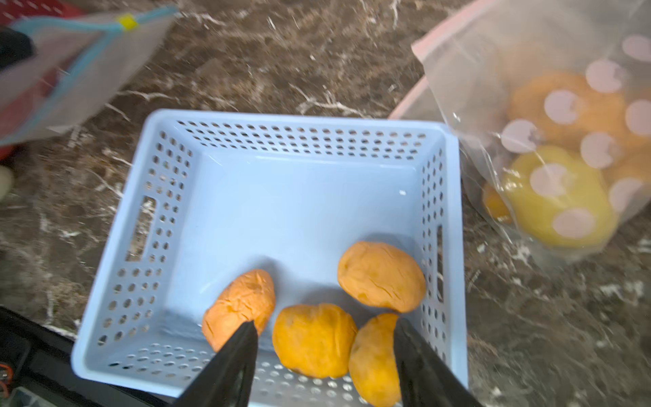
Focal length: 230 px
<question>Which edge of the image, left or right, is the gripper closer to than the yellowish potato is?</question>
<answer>Left</answer>
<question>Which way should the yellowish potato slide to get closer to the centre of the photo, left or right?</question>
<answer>Left</answer>
